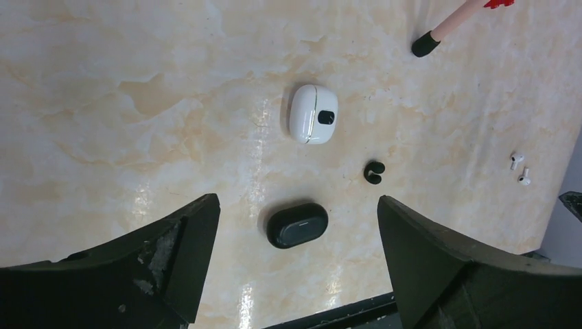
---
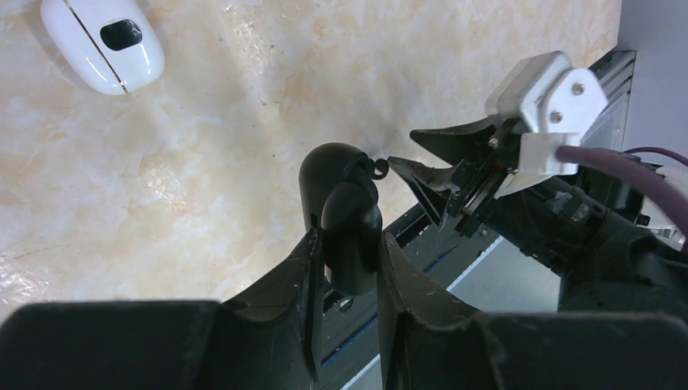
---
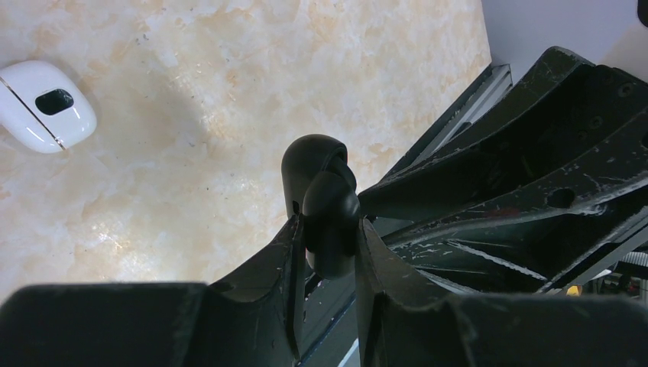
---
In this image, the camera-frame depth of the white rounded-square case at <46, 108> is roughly 200 mm.
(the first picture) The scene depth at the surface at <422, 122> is 366 mm.
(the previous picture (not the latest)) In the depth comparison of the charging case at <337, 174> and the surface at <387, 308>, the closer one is the surface at <387, 308>.
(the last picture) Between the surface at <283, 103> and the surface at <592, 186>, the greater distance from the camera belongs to the surface at <283, 103>.
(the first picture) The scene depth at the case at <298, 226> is 286 mm.
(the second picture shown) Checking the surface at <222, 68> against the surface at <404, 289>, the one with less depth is the surface at <404, 289>.
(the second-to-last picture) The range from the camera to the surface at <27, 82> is 184 mm.
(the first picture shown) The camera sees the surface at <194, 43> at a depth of 224 mm.
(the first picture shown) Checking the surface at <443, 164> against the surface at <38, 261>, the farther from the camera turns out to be the surface at <443, 164>.
